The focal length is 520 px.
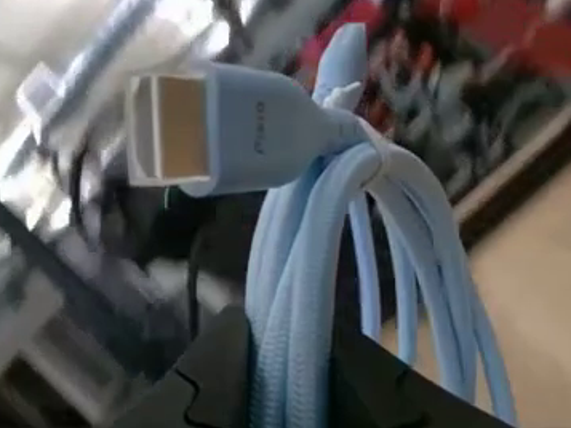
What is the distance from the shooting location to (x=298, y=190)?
0.097m

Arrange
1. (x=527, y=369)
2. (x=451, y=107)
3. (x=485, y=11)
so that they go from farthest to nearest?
(x=451, y=107), (x=527, y=369), (x=485, y=11)

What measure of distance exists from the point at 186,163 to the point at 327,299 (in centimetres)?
3.1

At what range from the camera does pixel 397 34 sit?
246.7cm

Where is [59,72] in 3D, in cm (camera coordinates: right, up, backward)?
(-176.2, 110.6, -387.3)

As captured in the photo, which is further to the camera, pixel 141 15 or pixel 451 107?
pixel 141 15

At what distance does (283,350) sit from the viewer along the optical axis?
3.20 inches

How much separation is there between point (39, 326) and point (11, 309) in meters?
0.300

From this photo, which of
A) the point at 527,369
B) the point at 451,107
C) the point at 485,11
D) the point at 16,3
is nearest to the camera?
the point at 485,11

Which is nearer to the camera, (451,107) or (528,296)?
(528,296)

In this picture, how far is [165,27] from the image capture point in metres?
3.874

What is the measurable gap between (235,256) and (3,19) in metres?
3.795

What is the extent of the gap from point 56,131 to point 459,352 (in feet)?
14.037

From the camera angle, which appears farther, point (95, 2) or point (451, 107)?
point (95, 2)

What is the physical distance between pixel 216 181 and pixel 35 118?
14.523 ft

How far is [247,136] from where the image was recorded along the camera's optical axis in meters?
0.083

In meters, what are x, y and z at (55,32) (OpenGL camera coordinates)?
(-1.776, 1.400, -3.827)

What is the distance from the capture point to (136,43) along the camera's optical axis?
3.878m

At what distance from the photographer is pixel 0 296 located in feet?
14.682

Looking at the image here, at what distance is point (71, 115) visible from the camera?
154.49 inches

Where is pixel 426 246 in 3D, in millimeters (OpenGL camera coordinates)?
(34, -8, -131)

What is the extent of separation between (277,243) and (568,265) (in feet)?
1.878

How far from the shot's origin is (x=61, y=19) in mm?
3789
